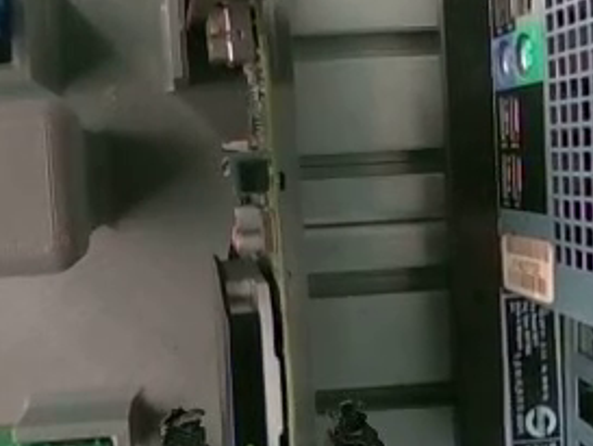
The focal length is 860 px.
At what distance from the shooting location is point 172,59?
24.0 cm

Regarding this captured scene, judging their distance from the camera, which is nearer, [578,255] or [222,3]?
[222,3]

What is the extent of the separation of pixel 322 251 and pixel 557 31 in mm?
105

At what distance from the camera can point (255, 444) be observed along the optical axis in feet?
0.688

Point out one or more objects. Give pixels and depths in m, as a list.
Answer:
- dark card (257, 377): 0.208 m

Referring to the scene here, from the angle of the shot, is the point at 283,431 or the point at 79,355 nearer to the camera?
the point at 283,431

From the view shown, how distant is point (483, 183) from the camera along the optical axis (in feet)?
0.905

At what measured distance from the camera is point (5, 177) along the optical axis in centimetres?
13.6

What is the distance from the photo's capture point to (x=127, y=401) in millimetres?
278

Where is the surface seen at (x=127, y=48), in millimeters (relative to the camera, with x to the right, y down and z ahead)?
(-56, -57, 276)

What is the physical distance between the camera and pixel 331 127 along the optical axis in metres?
0.288

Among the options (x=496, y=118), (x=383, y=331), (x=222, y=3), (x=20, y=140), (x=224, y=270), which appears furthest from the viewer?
(x=383, y=331)

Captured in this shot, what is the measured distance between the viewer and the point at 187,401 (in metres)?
0.285

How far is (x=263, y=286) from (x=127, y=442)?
0.082m

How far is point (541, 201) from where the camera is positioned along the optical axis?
245mm

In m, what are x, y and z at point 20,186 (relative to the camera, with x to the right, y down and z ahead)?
(-0.045, -0.006, 0.136)
